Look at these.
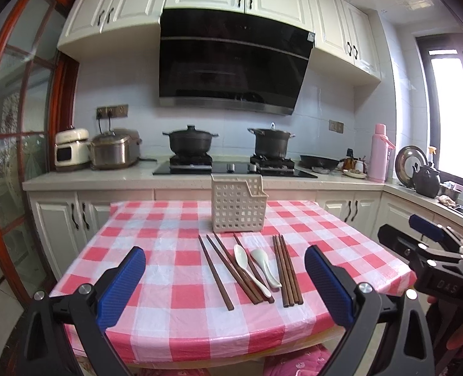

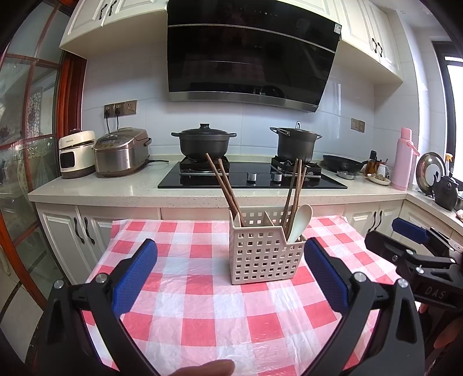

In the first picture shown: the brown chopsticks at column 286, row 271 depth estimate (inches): 14
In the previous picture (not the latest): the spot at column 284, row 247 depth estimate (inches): 17
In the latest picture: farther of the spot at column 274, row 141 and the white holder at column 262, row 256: spot at column 274, row 141
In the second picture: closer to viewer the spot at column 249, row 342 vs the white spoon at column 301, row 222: spot at column 249, row 342
